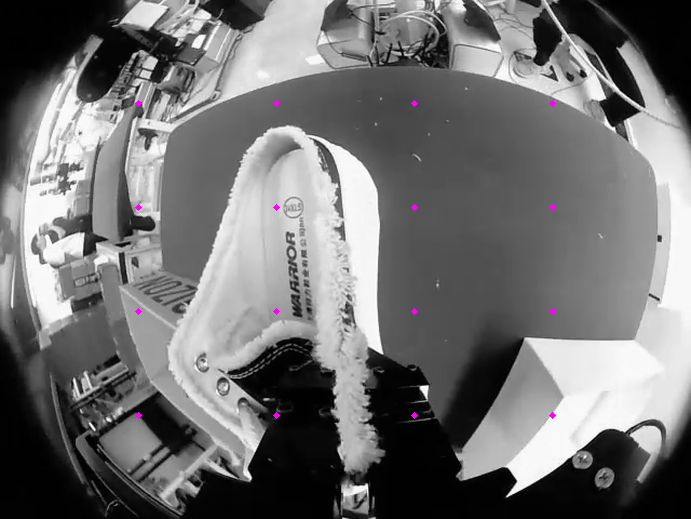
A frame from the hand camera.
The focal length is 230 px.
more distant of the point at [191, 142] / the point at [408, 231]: The point at [191, 142].
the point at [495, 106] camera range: 21 centimetres.
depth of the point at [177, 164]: 39 centimetres.
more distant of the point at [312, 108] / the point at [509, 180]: The point at [312, 108].
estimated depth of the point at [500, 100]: 20 centimetres.
